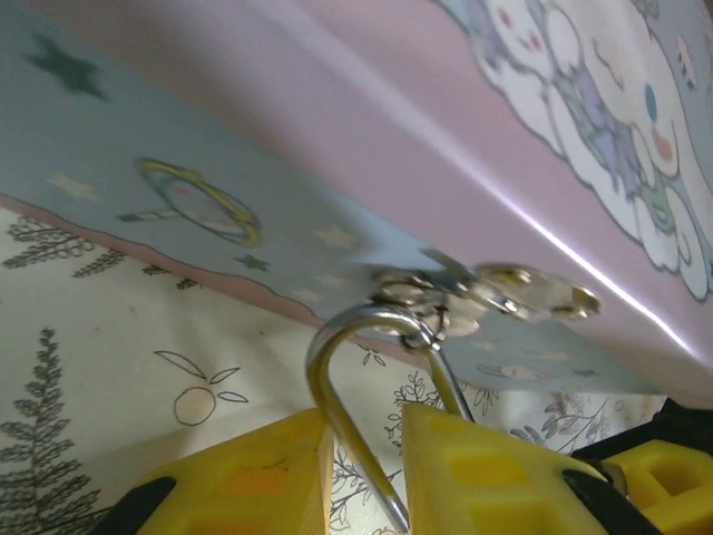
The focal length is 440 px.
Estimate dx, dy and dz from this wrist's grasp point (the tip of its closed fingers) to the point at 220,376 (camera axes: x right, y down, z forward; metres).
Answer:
(-0.032, -0.011, 0.001)

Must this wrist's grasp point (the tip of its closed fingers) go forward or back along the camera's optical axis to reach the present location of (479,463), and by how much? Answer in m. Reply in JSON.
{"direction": "back", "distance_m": 0.022}

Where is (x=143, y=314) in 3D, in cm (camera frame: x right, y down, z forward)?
(-4.4, 0.9, 8.7)

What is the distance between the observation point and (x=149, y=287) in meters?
0.089

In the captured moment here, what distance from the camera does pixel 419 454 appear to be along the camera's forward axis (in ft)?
0.228

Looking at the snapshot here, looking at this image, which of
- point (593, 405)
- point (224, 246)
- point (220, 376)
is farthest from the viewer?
point (593, 405)

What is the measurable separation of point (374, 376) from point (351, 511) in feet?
0.112

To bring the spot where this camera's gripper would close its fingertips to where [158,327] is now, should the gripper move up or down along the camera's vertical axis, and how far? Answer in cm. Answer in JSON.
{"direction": "up", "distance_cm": 2.2}

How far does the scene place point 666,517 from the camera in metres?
0.104

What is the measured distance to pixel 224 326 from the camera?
0.319ft

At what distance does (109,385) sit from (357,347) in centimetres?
6.0

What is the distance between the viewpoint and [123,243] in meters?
0.082

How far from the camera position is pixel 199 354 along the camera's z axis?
0.093 meters

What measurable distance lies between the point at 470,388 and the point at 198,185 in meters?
0.121

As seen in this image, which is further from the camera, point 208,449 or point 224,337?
point 224,337

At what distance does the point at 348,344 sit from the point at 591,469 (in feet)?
0.217

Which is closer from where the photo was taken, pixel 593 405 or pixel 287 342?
pixel 287 342

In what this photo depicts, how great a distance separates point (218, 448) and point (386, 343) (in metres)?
0.055

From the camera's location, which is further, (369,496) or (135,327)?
(369,496)

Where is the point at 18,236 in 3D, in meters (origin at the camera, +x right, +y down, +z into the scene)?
(-0.061, -0.006, 0.077)

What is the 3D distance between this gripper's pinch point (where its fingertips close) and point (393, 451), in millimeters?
33

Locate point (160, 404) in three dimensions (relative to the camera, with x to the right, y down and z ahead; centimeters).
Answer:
(-4.0, 2.7, 8.6)

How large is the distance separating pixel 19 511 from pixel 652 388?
0.123 m

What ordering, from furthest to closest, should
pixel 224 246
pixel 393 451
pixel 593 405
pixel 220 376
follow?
1. pixel 593 405
2. pixel 393 451
3. pixel 220 376
4. pixel 224 246

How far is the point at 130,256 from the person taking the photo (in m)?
0.088

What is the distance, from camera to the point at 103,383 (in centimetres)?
8.1

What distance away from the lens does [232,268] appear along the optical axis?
2.95 inches
